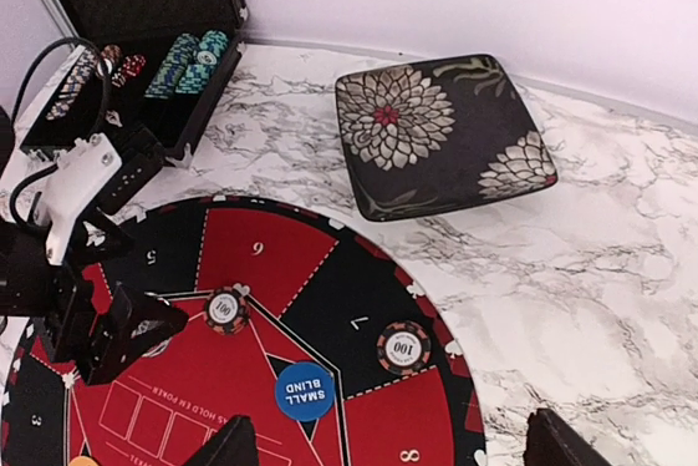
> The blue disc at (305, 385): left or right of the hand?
left
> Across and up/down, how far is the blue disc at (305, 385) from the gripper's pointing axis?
6.5cm left, then 16.9cm down
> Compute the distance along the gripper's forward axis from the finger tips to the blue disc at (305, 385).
16.8cm
